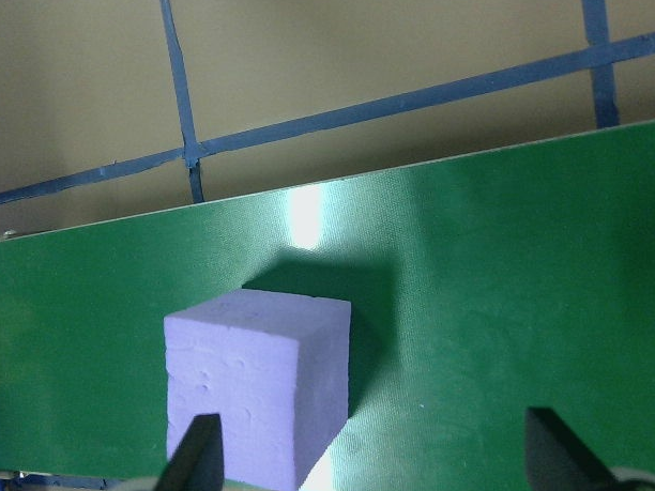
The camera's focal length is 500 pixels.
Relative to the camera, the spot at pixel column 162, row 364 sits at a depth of 26.8 centimetres.
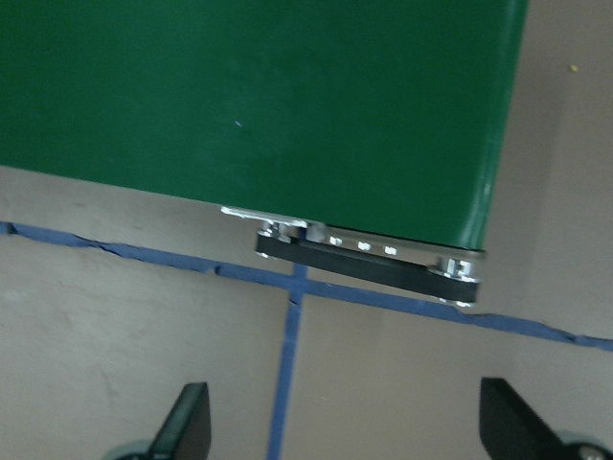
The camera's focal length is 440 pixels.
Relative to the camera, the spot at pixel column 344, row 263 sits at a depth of 23.0 centimetres.
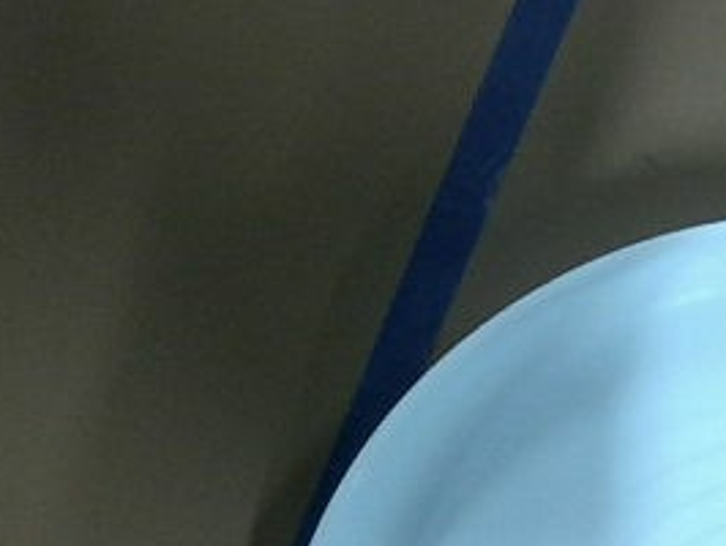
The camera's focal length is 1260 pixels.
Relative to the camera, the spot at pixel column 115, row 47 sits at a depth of 23.8 centimetres.
